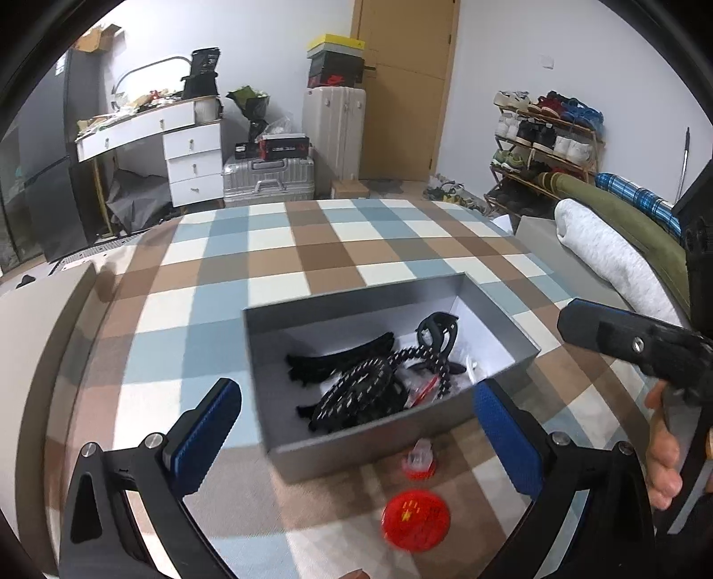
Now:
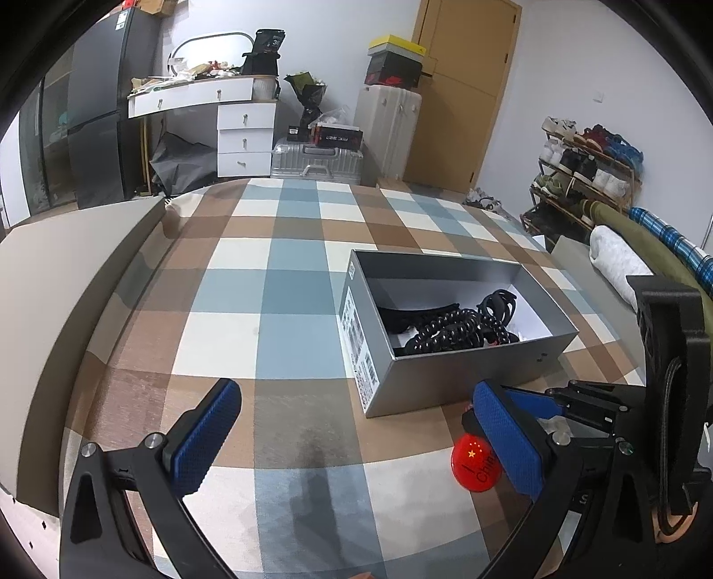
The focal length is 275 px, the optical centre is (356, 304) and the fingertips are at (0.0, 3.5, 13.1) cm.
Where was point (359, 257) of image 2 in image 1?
[249, 318]
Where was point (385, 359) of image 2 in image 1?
[272, 449]
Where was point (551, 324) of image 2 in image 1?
[506, 341]
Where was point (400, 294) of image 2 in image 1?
[320, 337]
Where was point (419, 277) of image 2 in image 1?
[337, 316]
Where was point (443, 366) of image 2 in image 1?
[346, 443]
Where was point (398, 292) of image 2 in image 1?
[316, 336]
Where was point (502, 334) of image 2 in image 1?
[441, 369]
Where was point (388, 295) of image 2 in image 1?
[303, 342]
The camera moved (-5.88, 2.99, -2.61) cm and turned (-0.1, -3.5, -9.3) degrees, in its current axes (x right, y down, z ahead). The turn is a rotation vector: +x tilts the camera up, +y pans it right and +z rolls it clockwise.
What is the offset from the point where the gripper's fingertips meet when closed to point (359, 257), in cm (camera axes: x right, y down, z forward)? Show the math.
Same point in image 1: (249, 318)
Lens distortion: small
Without the rotation = (249, 318) rotated by (0.1, 3.5, 9.3) degrees = (267, 301)
Shift in x = 267 - 359 = -92 px
Pixels from centre = 267 - 356 = -89 px
Depth = (focal length * move right - pixels from centre * move ahead) / shift = (275 * (-5.88) - (-89) * (-2.61)) / (-92) = (-1617 - 232.29) / (-92) = -1849.29 / (-92) = 20.1 cm
Right of the camera = (x - centre x) * depth / focal length = (359 - 356) * 20.1 / 275 = 0.2 cm
Down from the camera = (y - centre y) * depth / focal length = (257 - 304) * 20.1 / 275 = -3.4 cm
From the fingertips = (right, down, depth) - fingertips = (0.2, -3.4, 20.1) - (0.0, 3.5, 13.1) = (0.2, -6.9, 7.0) cm
Between the fingers? no
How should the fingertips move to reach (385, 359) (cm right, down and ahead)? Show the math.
Same point in image 1: (272, 449)
Lens distortion: too large to triangulate
Depth by eye ~ 13.4 cm
Right of the camera = (x - centre x) * depth / focal length = (385 - 356) * 13.4 / 275 = 1.4 cm
Down from the camera = (y - centre y) * depth / focal length = (359 - 304) * 13.4 / 275 = 2.7 cm
From the fingertips = (right, down, depth) - fingertips = (1.4, 2.7, 13.4) - (0.0, 3.5, 13.1) = (1.4, -0.8, 0.3) cm
Between the fingers? maybe
